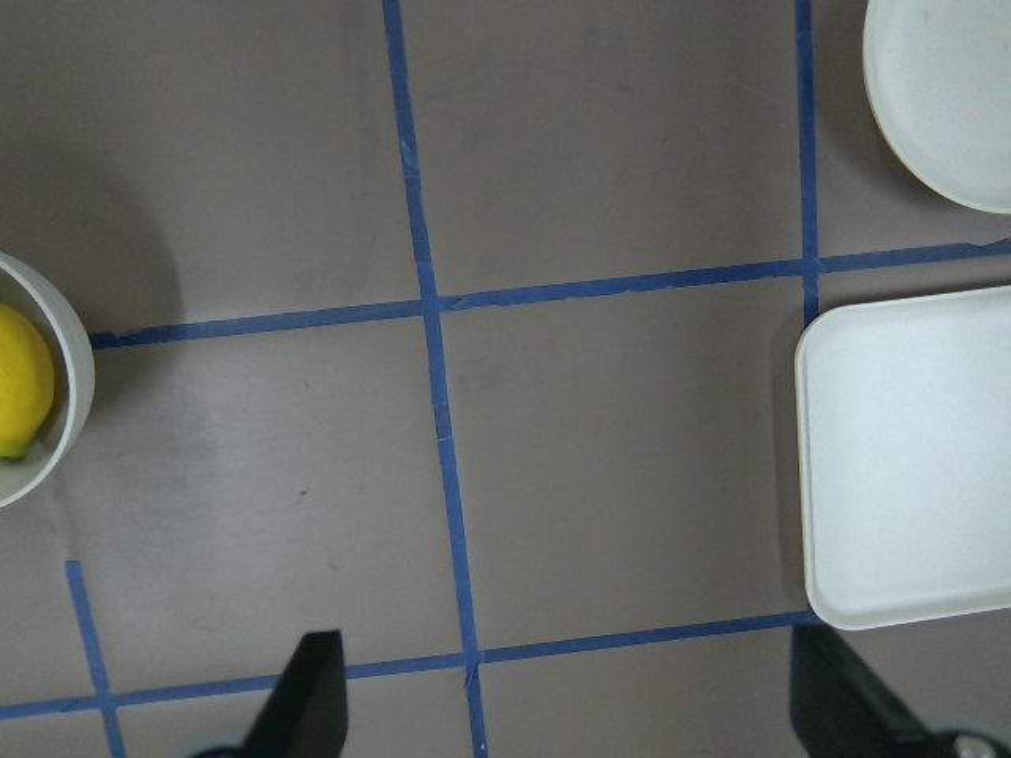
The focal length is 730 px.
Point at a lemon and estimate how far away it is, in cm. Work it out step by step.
Position in the image: (26, 362)
Edges: (27, 321), (27, 449)
Size in the image = 449 − 321 = 128 px
True size ≈ 7.3 cm
Distance = focal length × true size / size in the image = 730 × 7.3 / 128 = 41.6 cm
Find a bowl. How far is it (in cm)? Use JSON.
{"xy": [16, 272], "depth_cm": 36.3}
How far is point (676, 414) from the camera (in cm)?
47.2
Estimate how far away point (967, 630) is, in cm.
51.6
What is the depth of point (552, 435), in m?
0.470
